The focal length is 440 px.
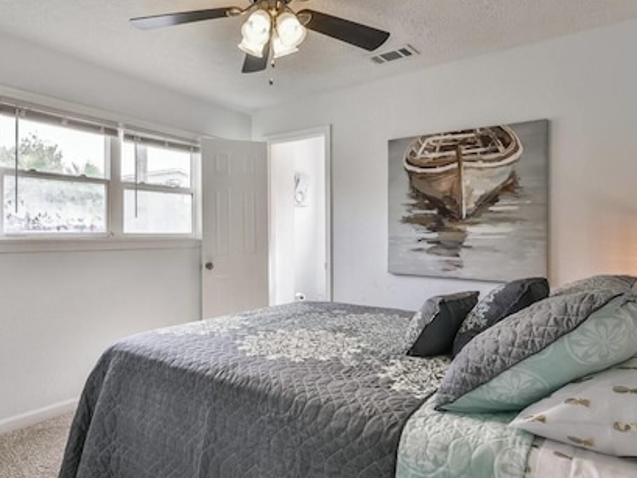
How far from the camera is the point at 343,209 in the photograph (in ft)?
12.9

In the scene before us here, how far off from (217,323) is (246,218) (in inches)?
80.1

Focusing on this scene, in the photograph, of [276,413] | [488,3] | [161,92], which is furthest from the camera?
[161,92]

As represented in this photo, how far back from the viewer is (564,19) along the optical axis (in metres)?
2.75

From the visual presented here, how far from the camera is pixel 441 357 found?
1.76m

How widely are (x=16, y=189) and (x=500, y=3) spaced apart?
10.3 ft

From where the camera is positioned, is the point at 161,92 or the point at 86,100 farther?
the point at 161,92

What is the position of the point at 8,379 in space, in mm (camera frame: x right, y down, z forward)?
(-1988, 897, 2615)

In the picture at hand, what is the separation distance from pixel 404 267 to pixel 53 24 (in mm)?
2928

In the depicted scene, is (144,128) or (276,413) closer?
(276,413)

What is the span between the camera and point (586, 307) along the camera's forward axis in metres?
1.15

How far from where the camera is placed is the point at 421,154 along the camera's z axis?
3.50 m

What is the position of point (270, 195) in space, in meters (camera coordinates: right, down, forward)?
(-0.51, -0.44, 4.41)

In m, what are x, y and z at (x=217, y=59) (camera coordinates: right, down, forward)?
(-0.74, -1.30, 3.10)

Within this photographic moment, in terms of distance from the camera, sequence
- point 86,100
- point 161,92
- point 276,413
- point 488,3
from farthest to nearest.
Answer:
1. point 161,92
2. point 86,100
3. point 488,3
4. point 276,413

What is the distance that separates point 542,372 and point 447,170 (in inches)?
95.9

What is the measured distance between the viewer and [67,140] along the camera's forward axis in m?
2.97

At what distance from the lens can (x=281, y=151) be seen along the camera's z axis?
5.39 meters

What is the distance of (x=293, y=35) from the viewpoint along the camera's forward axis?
1.92 m

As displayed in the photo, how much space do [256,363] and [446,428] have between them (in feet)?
2.31

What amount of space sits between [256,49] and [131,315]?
2.34 metres

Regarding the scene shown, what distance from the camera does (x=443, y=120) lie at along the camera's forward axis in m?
3.45
